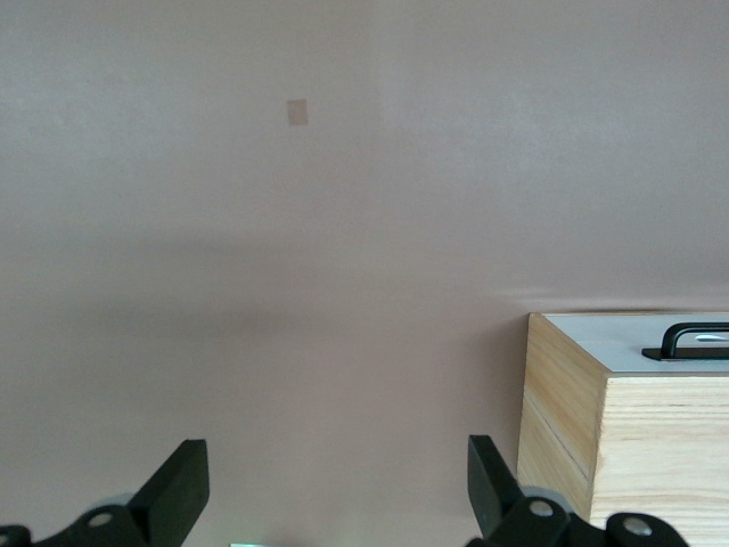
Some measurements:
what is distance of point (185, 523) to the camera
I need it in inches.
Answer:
5.1
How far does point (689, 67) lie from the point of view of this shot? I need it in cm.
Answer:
52.1
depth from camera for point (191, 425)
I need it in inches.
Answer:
25.1
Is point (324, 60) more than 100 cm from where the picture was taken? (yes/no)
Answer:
No.
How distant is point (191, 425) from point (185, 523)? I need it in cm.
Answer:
56.3
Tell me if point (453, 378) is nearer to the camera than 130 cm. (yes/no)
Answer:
Yes.
